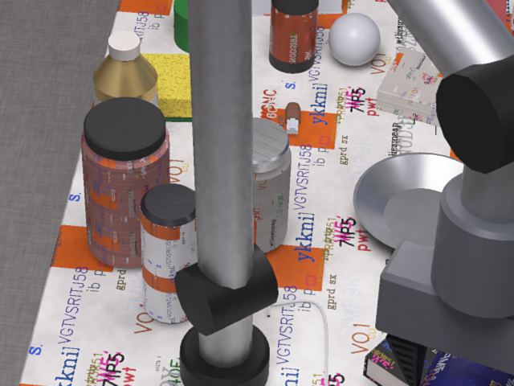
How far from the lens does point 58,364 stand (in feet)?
4.600

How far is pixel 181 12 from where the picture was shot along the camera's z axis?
66.81 inches

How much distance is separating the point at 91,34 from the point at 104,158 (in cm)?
141.1

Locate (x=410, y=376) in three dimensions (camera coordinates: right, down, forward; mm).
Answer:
(103, 123, 1055)

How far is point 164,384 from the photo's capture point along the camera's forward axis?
139.0cm

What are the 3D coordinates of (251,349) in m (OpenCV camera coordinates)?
(-0.005, 0.136, 1.376)

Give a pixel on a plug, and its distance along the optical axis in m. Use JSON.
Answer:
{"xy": [292, 117], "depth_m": 1.631}

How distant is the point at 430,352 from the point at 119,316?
0.935 ft

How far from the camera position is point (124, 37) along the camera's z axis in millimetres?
1503

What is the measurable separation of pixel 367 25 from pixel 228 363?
1.571 ft

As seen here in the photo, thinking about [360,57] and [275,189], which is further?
[360,57]

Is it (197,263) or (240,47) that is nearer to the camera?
(240,47)

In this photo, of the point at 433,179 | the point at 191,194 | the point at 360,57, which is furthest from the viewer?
the point at 360,57

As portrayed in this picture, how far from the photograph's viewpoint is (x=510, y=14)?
1788 millimetres

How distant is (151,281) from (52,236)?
1.039 meters

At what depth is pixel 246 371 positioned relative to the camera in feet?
4.457

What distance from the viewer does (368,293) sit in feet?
4.837

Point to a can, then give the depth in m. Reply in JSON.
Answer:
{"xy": [166, 248], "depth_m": 1.366}

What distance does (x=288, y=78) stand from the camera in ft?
5.561
